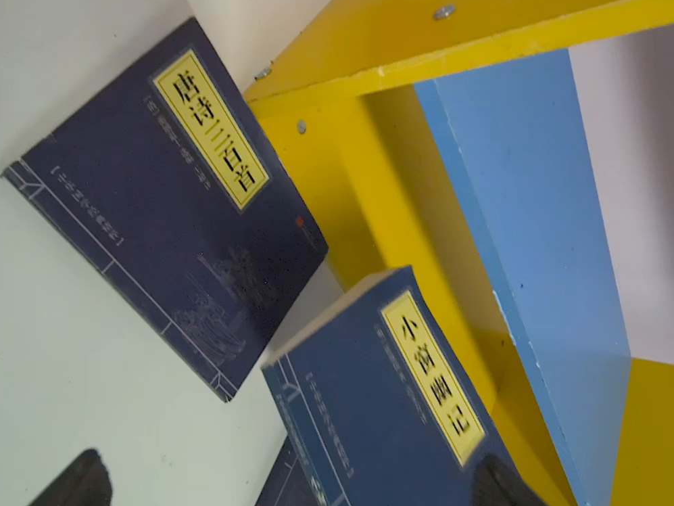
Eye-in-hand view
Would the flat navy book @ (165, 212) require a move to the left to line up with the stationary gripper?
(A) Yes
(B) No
(B) No

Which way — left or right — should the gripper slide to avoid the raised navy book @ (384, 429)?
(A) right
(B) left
(B) left

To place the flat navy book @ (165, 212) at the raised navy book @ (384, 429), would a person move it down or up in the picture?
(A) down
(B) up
(A) down

